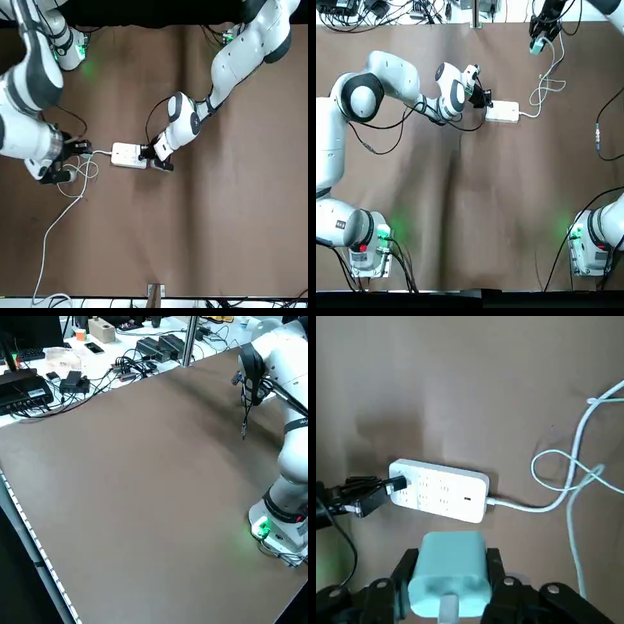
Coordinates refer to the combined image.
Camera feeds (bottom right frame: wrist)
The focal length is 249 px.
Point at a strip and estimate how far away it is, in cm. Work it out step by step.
Position in the image: (440, 490)
Endpoints: (433, 513), (441, 465)
Apparent span = √((441 - 433)² + (513 - 465)²) = 49 px
Real span ≈ 9.1 cm
Depth = focal length × real span / apparent span = 249 × 9.1 / 49 = 46.2 cm
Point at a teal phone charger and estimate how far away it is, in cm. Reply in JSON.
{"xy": [451, 569], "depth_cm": 12.9}
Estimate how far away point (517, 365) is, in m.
0.362
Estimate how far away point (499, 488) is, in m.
0.439
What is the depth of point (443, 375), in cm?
39.5
